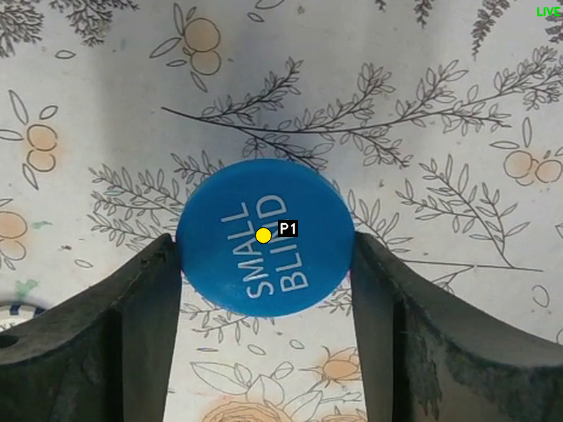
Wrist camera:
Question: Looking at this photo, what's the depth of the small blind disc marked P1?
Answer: Around 14.2 cm.

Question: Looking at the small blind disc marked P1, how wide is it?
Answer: Around 4.8 cm.

